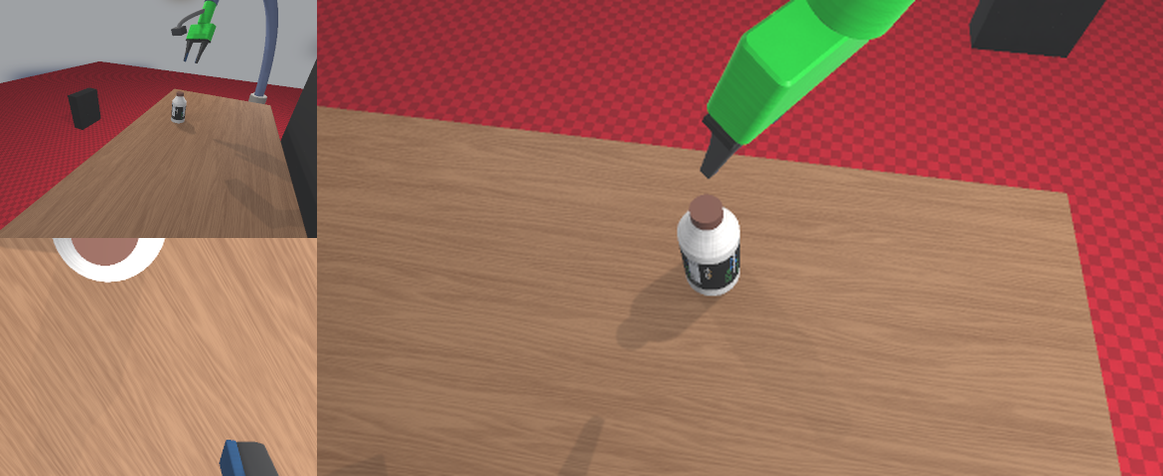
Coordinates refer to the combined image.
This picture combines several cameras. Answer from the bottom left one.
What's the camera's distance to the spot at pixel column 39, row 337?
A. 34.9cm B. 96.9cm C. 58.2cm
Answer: A
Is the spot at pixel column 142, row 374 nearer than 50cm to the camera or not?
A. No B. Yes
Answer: B
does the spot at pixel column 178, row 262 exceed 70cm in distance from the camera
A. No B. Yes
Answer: A
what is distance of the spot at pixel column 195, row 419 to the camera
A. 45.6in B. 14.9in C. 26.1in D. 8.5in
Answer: B
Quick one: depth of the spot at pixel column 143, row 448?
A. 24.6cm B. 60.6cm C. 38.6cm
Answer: C
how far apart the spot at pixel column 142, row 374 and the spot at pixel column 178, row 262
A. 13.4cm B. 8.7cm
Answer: B
